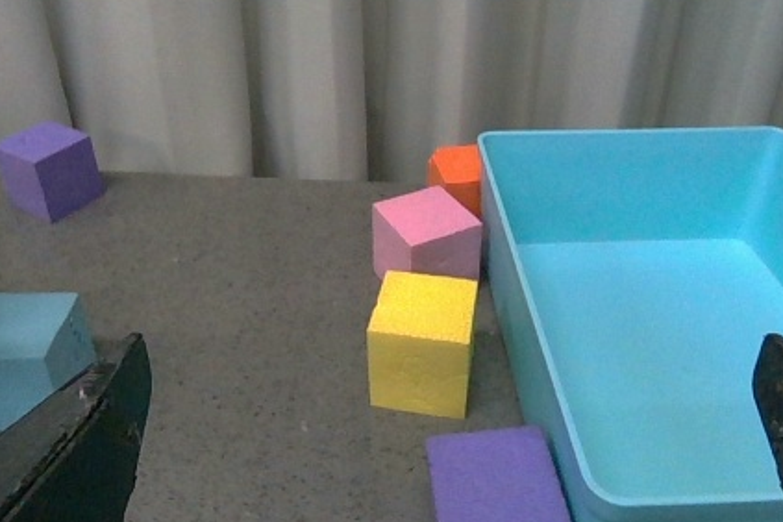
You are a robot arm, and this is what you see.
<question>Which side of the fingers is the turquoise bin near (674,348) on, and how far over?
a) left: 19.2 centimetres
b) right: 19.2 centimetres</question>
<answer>b) right: 19.2 centimetres</answer>
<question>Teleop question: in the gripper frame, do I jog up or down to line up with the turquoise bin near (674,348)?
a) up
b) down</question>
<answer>b) down</answer>
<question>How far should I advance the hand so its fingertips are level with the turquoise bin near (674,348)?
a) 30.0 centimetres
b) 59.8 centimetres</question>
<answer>a) 30.0 centimetres</answer>
